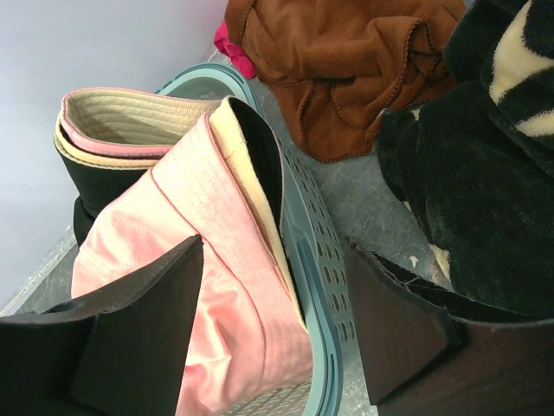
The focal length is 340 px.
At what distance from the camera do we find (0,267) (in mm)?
580

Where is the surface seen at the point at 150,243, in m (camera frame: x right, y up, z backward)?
(-0.083, -0.022, -0.221)

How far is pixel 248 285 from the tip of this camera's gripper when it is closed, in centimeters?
7.4

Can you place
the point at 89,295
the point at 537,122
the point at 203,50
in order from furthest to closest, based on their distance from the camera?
1. the point at 203,50
2. the point at 537,122
3. the point at 89,295

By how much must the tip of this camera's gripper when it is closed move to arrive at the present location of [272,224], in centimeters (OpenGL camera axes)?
(-0.1, 0.9, -2.6)

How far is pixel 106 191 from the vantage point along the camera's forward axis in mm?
225

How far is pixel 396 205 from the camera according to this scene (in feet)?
1.130

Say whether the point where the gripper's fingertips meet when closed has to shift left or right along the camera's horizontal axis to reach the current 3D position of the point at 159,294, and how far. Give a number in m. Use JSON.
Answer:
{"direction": "left", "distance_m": 0.031}

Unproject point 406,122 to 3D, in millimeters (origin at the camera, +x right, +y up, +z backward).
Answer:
(126, 84, -328)

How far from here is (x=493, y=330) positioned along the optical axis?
0.160 feet

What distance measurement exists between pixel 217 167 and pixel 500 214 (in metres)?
0.156

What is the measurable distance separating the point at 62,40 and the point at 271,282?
0.391 meters

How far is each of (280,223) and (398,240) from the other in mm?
194

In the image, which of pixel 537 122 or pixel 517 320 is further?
pixel 537 122

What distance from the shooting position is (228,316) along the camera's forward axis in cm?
24.0

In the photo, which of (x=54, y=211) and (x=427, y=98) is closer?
(x=427, y=98)

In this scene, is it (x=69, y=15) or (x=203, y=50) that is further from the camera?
(x=203, y=50)

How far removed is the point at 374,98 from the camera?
355 mm

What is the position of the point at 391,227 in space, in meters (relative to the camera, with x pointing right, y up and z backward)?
(0.116, -0.019, -0.342)

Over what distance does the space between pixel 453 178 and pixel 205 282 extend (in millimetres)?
178

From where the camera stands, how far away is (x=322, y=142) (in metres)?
0.397

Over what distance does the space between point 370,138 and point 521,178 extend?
0.193m

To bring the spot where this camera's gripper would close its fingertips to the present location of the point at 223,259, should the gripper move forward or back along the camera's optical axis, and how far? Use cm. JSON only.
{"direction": "forward", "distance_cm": 6.1}

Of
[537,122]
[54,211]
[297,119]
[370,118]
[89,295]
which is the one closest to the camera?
[89,295]

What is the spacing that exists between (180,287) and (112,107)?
0.153 m

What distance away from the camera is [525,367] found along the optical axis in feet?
0.155

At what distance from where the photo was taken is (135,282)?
93mm
